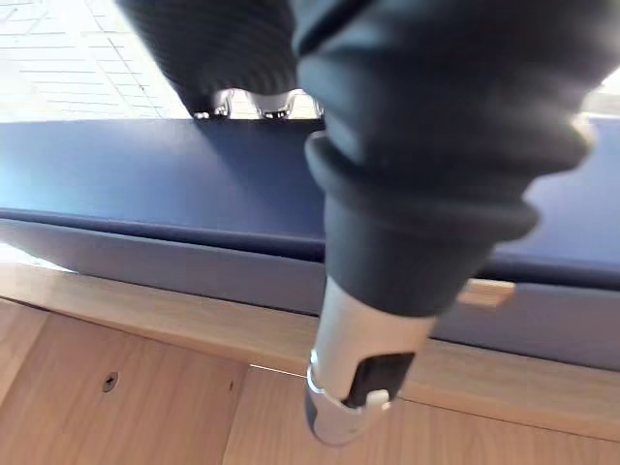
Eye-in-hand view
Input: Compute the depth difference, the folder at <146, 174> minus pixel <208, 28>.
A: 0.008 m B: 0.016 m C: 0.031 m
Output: C
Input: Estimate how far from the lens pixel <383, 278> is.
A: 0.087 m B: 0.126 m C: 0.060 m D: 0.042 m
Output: C
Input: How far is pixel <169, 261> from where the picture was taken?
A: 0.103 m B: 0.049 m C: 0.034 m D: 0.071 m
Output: A
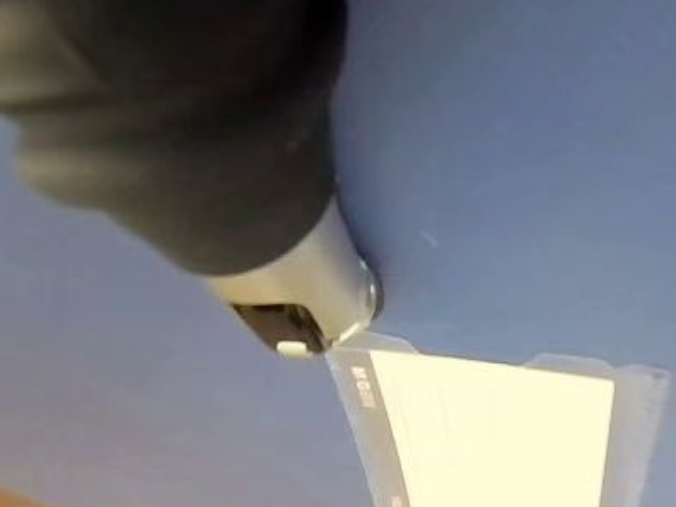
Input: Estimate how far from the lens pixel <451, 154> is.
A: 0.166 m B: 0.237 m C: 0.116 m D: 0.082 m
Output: D
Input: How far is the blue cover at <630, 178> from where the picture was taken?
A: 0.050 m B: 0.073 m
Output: B
